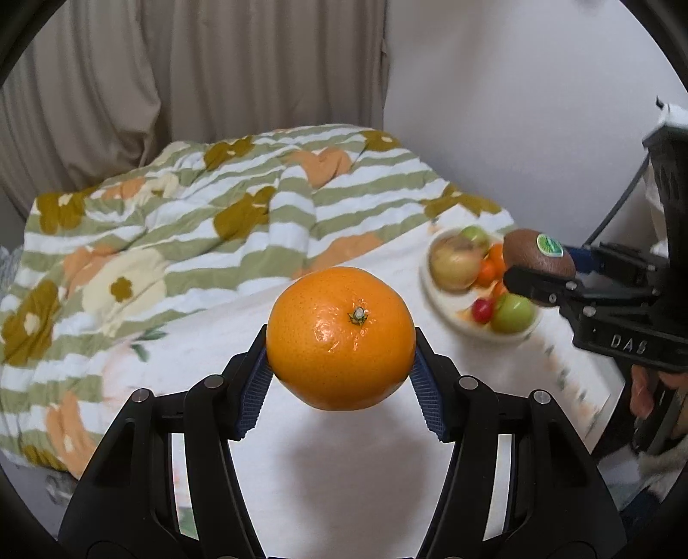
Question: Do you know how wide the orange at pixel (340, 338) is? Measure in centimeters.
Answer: 5.4 centimeters.

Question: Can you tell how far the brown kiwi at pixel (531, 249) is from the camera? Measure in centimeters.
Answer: 13.6 centimeters.

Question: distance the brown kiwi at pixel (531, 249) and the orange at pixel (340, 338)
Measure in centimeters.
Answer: 13.7 centimeters.

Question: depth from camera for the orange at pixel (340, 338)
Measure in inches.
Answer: 3.1 inches.

